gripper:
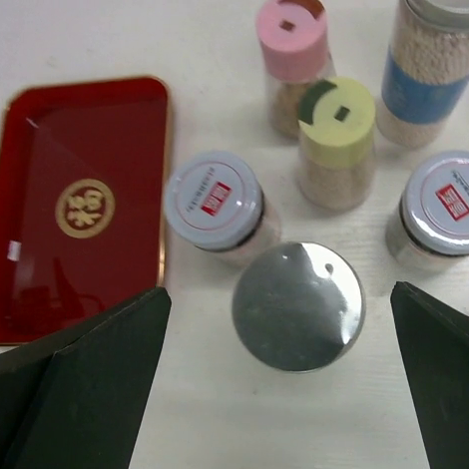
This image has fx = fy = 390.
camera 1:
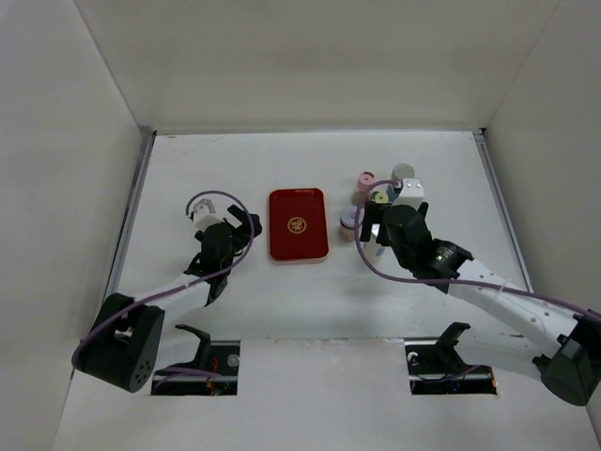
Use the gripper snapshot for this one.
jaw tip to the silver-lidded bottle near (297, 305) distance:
2.0 centimeters.
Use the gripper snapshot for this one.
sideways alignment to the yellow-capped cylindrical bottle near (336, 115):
3.2 centimeters to the right.
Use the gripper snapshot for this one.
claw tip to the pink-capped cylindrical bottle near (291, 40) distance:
17.6 centimeters.
